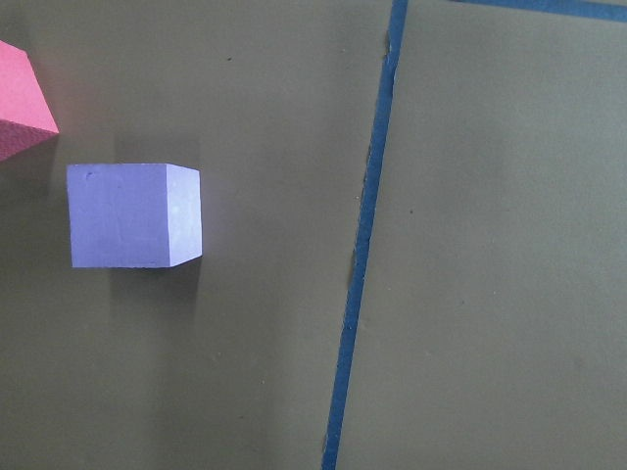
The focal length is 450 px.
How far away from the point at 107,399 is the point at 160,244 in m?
0.154

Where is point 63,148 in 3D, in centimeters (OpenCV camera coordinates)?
(-18.0, -6.1, 32.4)

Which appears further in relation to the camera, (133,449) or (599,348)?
(133,449)

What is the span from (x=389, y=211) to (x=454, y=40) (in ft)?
0.397

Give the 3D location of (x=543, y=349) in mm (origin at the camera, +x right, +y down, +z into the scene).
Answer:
(158, 80, 313)

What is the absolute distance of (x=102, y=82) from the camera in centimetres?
31.9

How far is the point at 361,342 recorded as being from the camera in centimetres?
32.1

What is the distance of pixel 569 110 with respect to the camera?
299 millimetres

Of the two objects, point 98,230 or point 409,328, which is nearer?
point 98,230

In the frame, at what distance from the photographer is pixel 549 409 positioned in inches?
12.44

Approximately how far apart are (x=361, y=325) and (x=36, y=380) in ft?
0.808

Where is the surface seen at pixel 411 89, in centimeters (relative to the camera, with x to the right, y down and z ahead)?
(6.5, -9.7, 30.5)

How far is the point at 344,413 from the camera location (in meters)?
0.326

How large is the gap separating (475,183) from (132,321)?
26.2 cm

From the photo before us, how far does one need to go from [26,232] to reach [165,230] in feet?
0.470

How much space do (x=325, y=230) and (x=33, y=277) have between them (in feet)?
0.715

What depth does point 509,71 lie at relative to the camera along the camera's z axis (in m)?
0.300

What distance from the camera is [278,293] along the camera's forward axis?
322 mm

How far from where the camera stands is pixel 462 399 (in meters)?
0.319

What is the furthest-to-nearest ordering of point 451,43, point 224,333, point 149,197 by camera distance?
1. point 224,333
2. point 451,43
3. point 149,197

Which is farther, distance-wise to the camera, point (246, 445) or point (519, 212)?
point (246, 445)

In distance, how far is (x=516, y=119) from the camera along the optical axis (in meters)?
0.302

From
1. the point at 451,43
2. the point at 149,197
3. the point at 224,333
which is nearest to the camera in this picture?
the point at 149,197
